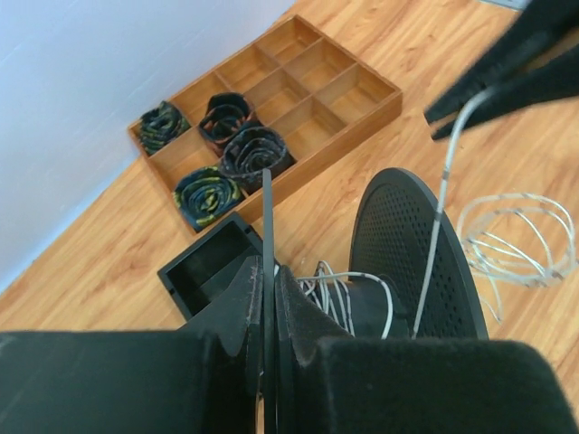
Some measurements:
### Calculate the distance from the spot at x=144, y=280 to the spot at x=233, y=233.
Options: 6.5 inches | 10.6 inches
6.5 inches

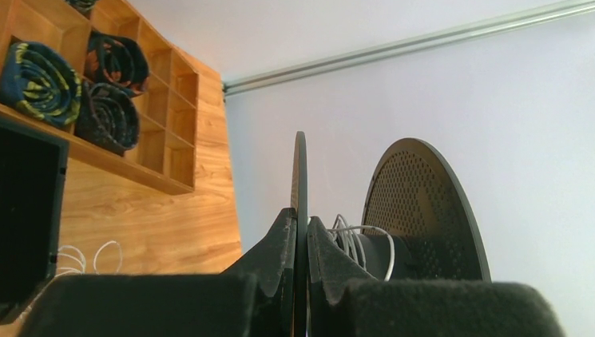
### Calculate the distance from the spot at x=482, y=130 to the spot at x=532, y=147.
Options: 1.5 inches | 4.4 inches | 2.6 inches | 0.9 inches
4.4 inches

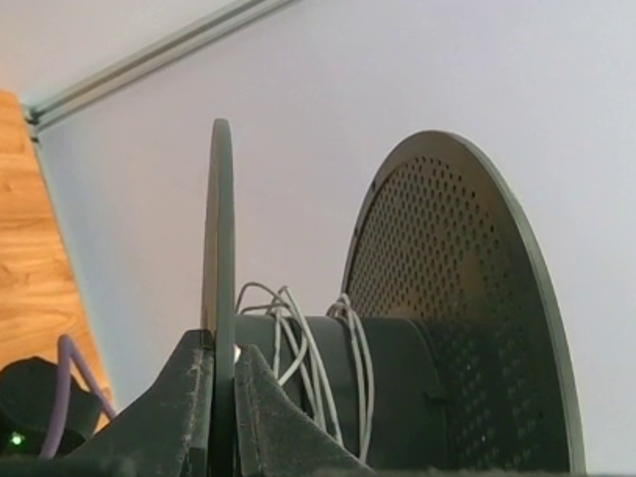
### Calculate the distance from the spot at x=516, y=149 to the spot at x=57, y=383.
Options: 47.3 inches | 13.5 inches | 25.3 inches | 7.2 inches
25.3 inches

